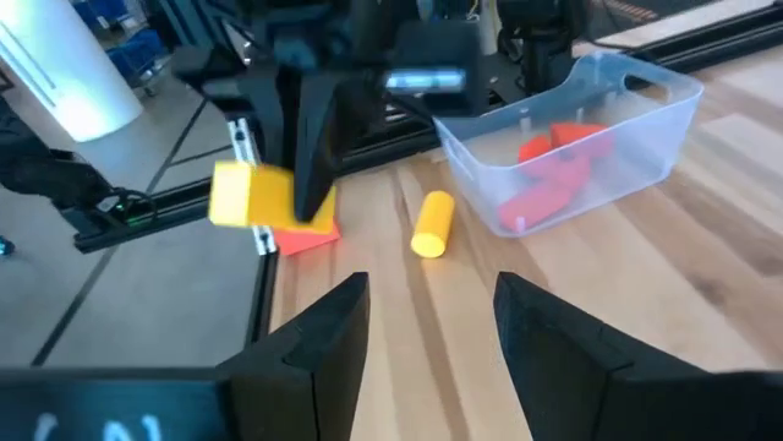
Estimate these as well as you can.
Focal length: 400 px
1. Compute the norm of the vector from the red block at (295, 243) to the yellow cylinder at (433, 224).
roughly 144 mm
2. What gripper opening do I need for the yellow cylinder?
roughly 30 mm
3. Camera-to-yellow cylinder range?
roughly 356 mm
